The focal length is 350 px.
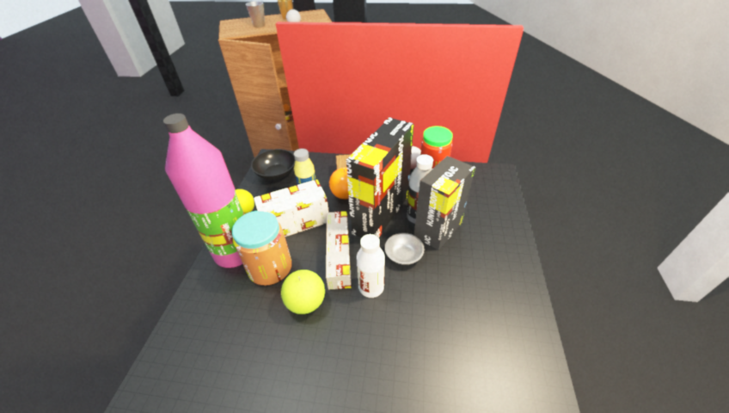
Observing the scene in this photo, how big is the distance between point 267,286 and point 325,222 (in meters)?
0.189

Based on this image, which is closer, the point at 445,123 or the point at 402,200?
the point at 402,200

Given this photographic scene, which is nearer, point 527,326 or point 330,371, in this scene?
point 330,371

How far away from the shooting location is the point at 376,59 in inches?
42.81

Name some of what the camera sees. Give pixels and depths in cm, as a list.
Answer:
- jar (261,247): 59.9 cm
- bottle (370,267): 58.2 cm
- box (297,206): 71.7 cm

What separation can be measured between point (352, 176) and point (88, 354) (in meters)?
1.383

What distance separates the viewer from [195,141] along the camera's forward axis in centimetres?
53.8

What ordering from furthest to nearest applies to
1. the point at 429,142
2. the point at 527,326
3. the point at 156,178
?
the point at 156,178 > the point at 429,142 > the point at 527,326

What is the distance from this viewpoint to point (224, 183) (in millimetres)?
591

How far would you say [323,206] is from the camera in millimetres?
746

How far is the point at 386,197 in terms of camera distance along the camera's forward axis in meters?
0.705

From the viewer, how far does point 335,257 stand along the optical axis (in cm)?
66.3

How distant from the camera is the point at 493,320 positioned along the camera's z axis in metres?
0.608

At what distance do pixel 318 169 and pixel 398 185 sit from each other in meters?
0.269

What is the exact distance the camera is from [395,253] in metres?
0.713

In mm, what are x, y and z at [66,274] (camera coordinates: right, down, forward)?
(-1364, 309, 1602)

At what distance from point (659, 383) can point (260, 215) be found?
57.34 inches

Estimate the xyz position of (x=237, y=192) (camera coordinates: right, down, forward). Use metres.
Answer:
(-0.281, -0.031, 0.774)
